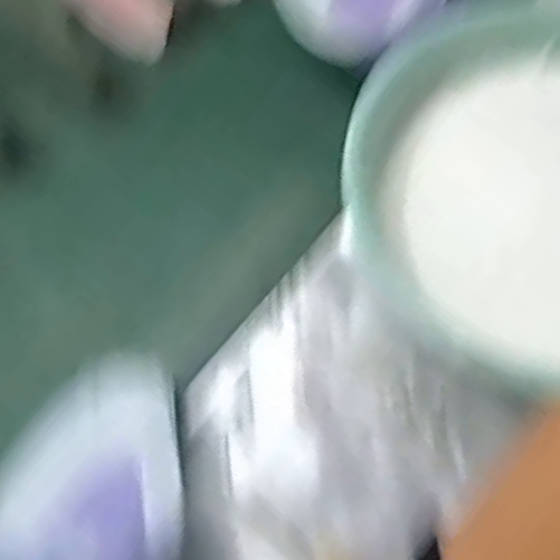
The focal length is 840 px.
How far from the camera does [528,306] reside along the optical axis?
727 mm

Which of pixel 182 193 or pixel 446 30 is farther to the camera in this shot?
pixel 182 193

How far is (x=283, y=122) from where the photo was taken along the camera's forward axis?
2.453ft

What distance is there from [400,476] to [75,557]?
242 millimetres

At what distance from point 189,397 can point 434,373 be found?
19.5cm

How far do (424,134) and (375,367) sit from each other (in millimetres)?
199

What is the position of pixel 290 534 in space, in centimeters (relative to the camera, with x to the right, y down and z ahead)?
(0.7, 18.1, 63.3)

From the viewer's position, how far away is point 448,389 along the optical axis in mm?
681

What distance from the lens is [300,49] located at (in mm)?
762

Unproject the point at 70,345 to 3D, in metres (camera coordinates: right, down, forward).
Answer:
(-0.174, 0.054, 0.707)

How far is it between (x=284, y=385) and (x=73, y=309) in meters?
0.190

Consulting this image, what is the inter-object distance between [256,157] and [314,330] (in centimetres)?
16.6

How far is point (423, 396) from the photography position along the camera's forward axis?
2.238 ft

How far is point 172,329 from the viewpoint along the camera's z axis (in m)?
0.722

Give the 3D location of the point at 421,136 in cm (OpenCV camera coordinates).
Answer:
(12.1, -12.2, 71.1)

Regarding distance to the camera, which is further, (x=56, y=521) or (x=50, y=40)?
(x=50, y=40)

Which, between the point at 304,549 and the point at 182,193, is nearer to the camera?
the point at 304,549

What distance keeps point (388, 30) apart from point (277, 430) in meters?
0.373

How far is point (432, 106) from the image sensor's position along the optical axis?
70.2 cm

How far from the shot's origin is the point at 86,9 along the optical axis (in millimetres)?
805

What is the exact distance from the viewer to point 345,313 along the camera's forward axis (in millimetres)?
704
